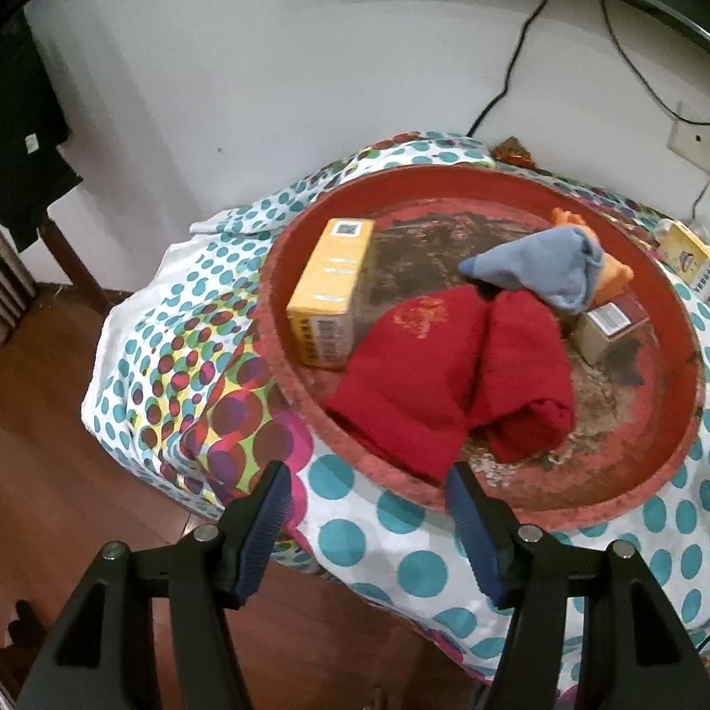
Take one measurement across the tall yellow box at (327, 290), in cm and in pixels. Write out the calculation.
Actual size ≈ 3.3 cm
Opposite edges: (296, 285), (358, 296)
Size in the image = √((358 − 296)² + (296 − 285)²) = 63 px
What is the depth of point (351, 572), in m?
0.144
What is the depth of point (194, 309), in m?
0.384
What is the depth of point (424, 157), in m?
0.321
